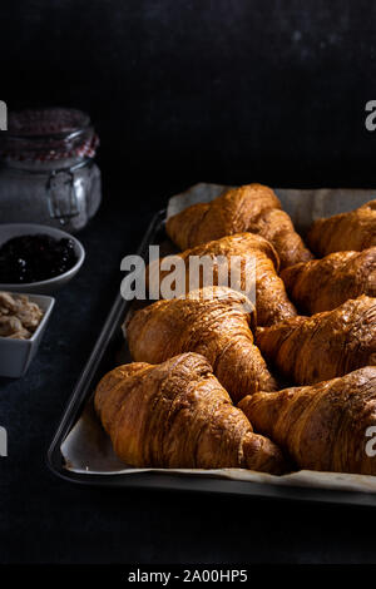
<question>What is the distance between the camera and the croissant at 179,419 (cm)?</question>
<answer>78.6 cm</answer>
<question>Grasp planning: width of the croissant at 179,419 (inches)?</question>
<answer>3.3 in</answer>
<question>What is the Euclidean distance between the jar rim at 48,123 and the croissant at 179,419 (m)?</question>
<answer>0.479 m</answer>
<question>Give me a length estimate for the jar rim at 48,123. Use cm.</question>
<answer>8.8 cm</answer>
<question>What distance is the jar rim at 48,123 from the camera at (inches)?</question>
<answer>45.3 in</answer>
